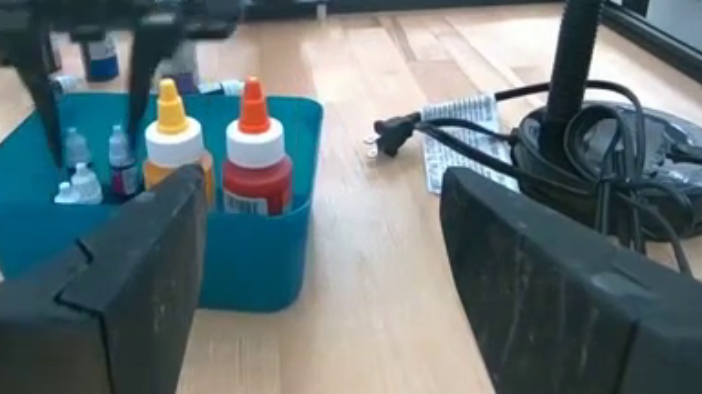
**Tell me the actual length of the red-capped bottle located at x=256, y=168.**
I'd put the red-capped bottle located at x=256, y=168 at 6.2 cm.

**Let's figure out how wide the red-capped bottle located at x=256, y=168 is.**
Somewhere near 2.6 cm.

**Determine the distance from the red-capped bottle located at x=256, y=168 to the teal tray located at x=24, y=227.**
roughly 11.4 cm

